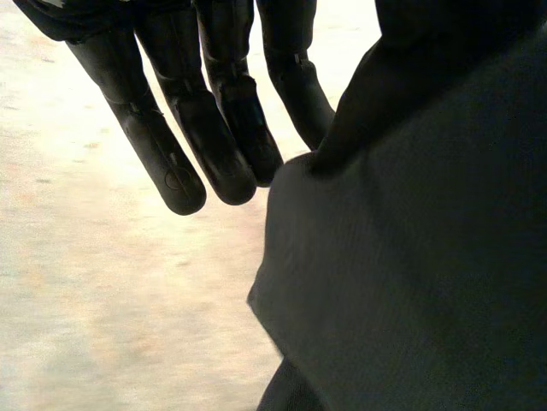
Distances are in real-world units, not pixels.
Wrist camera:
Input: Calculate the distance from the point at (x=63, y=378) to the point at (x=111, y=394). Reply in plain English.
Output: 7.4 centimeters
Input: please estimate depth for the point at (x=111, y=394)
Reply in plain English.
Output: The point at (x=111, y=394) sits about 50.2 centimeters away.
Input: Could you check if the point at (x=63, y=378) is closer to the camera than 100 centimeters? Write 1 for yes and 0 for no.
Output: 1
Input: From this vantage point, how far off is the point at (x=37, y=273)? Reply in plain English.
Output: Depth: 53.6 centimeters.
